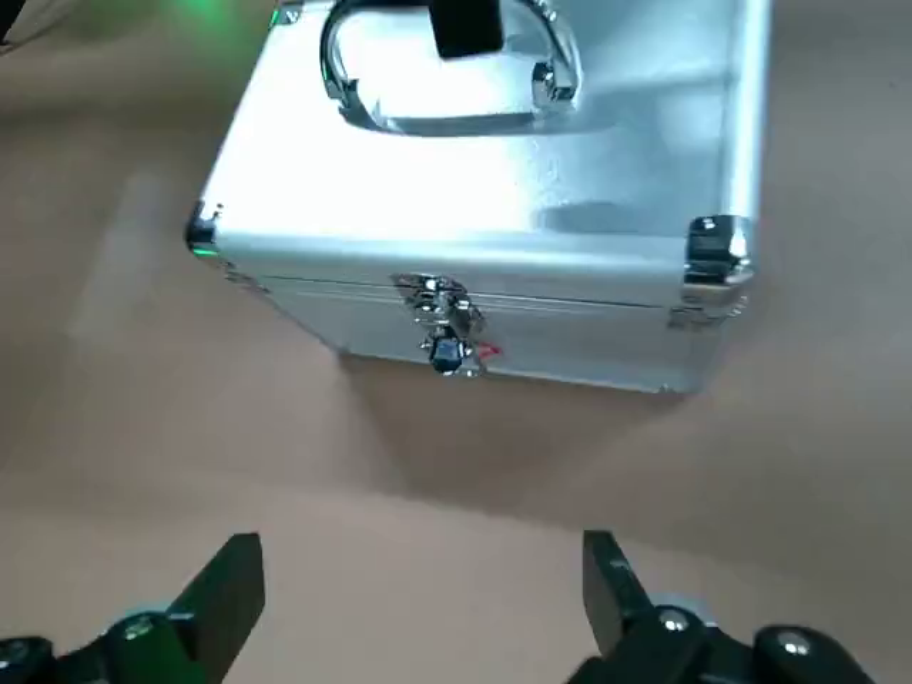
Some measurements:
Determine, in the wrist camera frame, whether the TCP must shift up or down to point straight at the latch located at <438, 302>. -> up
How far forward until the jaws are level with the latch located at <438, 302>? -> approximately 9.9 centimeters
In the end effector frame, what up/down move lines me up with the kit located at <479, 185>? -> up by 11.0 centimeters
